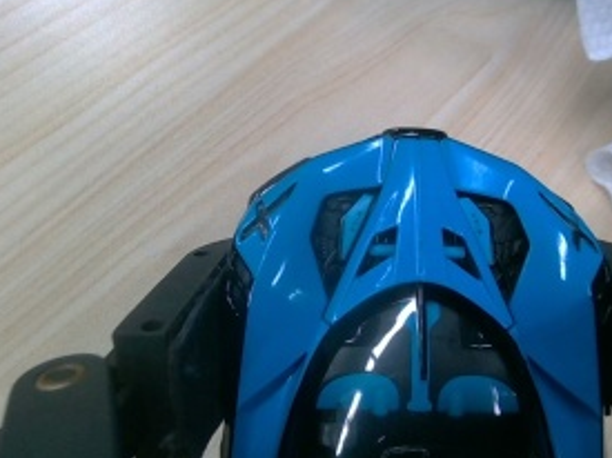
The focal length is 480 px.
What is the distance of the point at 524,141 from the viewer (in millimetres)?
154

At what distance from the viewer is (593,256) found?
0.07m

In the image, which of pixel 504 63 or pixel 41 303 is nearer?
pixel 41 303

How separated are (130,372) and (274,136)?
0.345 feet

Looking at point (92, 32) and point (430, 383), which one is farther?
point (92, 32)

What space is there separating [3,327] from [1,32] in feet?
0.35

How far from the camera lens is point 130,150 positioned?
15.9 centimetres

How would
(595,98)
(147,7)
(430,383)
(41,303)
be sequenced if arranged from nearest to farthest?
(430,383)
(41,303)
(595,98)
(147,7)

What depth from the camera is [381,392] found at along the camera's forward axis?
0.07m

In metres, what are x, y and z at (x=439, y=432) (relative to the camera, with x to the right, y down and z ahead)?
(0.019, 0.029, 0.066)

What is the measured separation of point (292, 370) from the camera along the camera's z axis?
7.2 centimetres

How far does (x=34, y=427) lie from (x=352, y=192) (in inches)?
2.11

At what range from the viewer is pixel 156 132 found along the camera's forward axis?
16.1 centimetres

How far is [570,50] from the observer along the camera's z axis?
0.17m

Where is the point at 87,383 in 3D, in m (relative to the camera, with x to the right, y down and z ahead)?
(-0.027, 0.020, 0.064)

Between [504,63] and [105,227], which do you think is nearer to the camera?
[105,227]

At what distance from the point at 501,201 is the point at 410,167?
0.02m

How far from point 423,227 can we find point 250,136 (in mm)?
96

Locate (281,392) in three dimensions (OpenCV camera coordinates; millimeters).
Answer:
(-3, 24, 71)

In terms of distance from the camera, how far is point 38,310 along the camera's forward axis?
0.455 ft

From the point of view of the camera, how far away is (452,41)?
0.17m

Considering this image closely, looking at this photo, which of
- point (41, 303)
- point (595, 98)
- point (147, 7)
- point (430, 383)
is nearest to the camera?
point (430, 383)

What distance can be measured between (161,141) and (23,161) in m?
0.04
